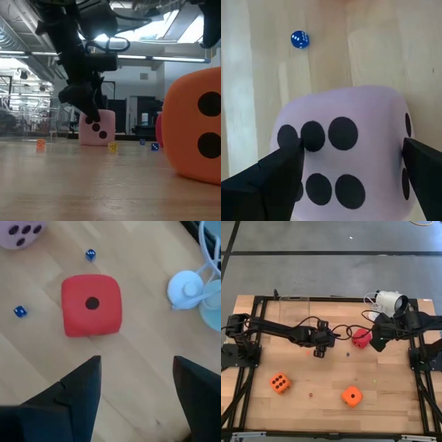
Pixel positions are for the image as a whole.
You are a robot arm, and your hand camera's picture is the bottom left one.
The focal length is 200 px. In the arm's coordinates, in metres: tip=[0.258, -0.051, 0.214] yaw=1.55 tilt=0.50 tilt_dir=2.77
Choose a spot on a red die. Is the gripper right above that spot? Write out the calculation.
Red die: pixel (91, 304)
Where the gripper would land: (101, 355)
Gap right in the image ≈ -0.022 m
Gap up in the image ≈ 0.068 m
Image right, in the arm's axes = (cos(yaw), sin(yaw)) = (cos(1.55), sin(1.55)) = (0.021, 1.000)
Image up, in the arm's axes = (-sin(yaw), cos(yaw)) = (-1.000, 0.021)
Move = gap right × image right + gap up × image up = -0.022 × (0.021, 1.000) + 0.068 × (-1.000, 0.021) = (-0.068, -0.021) m
New position = tip + move = (0.258, -0.051) + (-0.068, -0.021) = (0.190, -0.072) m
Distance to move = √((-0.068)² + (-0.021)²) = 0.071 m
Lined up (within 0.02 m)? 0.071 ≥ 0.02, so no
